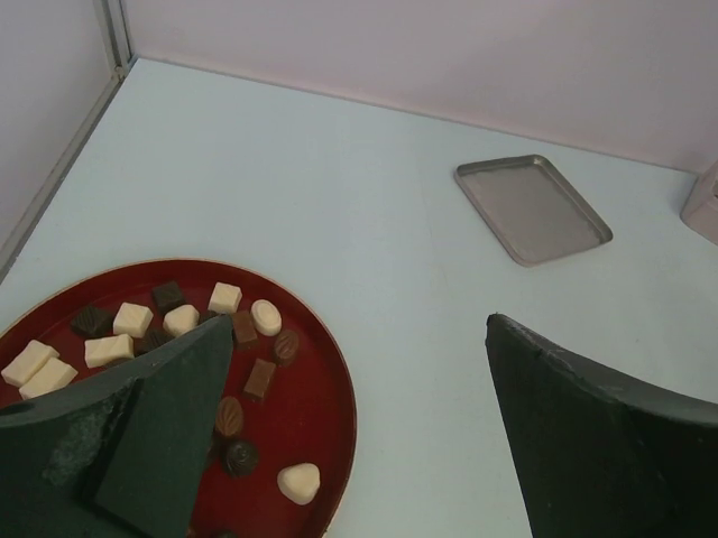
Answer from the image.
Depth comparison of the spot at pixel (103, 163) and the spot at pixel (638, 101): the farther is the spot at pixel (638, 101).
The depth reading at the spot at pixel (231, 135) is 23 inches.
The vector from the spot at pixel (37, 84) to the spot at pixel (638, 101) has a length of 34 inches.
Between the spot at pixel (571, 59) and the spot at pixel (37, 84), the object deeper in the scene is the spot at pixel (571, 59).
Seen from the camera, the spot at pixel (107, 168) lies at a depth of 20 inches.
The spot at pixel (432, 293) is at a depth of 20 inches.
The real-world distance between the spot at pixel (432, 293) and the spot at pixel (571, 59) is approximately 18 inches.
